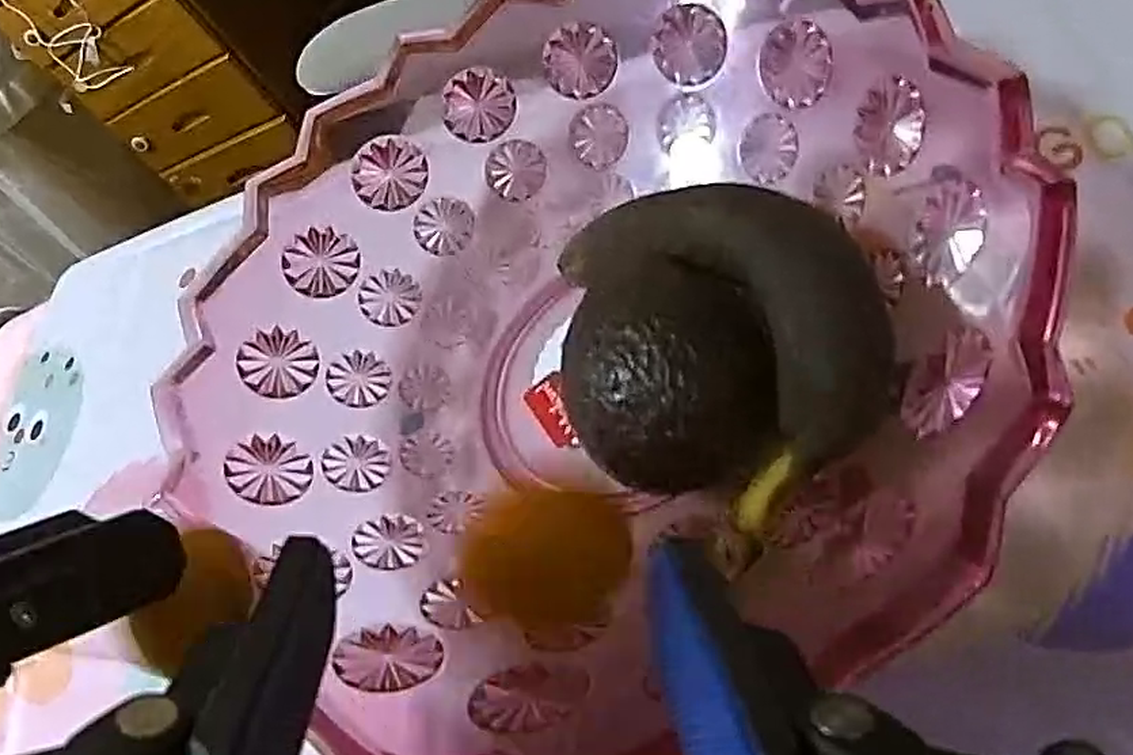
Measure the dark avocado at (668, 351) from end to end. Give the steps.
Physical size ~ 6.2 cm
Endpoints: (668, 258), (668, 493)
Size in the image = 493 - 258 = 235 px
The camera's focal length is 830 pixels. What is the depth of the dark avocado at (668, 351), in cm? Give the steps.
Distance = focal length * physical size / size in the image = 830 * 6.2 / 235 = 21.9 cm
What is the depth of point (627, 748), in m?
0.141
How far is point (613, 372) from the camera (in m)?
0.211
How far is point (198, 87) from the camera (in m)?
1.274
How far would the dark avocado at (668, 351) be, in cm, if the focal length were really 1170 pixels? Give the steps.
Distance = focal length * physical size / size in the image = 1170 * 6.2 / 235 = 30.9 cm
